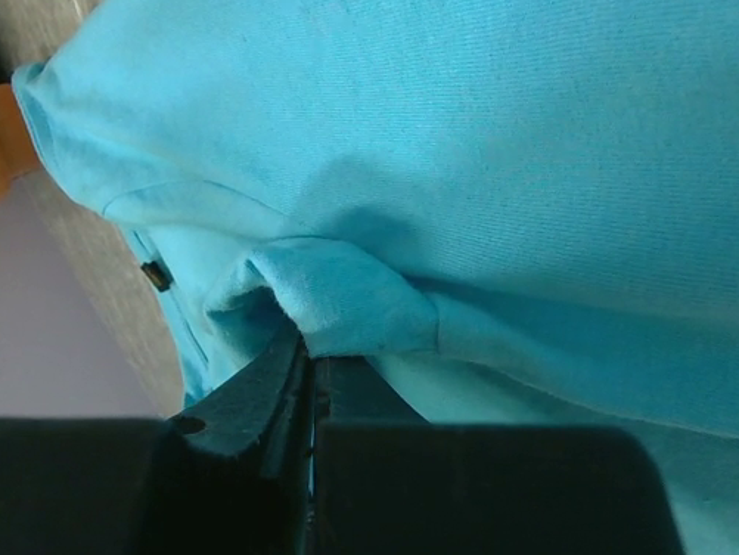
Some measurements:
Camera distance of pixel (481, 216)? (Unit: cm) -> 10.4
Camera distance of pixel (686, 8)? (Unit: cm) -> 6.6
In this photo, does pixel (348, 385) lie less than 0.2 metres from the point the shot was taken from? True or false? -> True.
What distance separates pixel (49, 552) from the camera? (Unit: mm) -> 29
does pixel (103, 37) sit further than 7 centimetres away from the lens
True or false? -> True.
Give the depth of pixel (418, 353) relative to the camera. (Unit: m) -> 0.140
